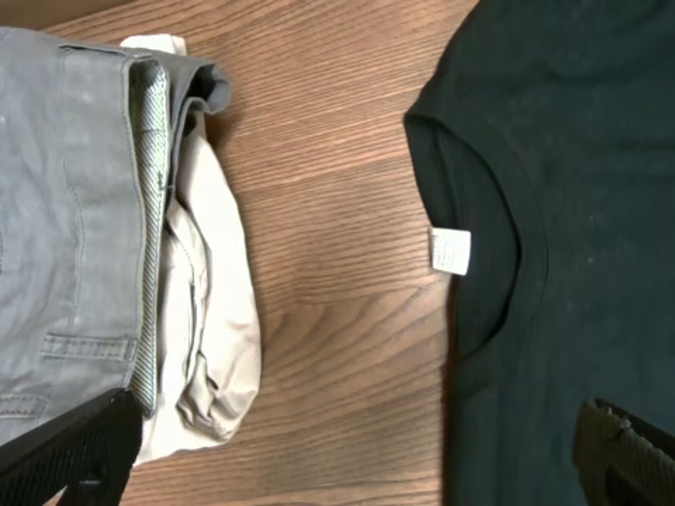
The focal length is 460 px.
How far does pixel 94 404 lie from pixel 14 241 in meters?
0.211

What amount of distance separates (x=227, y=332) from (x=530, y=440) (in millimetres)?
206

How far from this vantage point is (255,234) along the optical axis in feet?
1.080

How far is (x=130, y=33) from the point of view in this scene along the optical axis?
0.354 m

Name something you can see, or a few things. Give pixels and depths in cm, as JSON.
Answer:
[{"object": "collar", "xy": [473, 211], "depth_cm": 29.8}]

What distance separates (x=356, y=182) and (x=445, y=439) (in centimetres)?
18.3

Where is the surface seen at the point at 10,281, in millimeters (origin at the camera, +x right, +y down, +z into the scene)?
(-174, 15, 250)

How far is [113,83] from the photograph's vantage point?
21.6cm

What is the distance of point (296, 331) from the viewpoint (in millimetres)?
320

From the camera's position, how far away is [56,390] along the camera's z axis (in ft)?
0.755

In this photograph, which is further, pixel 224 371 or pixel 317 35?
pixel 317 35

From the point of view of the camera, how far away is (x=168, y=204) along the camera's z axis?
0.855 feet

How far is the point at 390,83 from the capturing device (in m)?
0.316

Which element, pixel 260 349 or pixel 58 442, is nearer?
pixel 58 442

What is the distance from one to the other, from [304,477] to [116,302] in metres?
0.174

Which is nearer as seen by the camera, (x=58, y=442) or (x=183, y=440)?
(x=58, y=442)

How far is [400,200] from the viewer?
1.021 ft

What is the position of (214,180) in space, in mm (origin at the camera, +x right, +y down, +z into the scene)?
(-79, -47, 299)
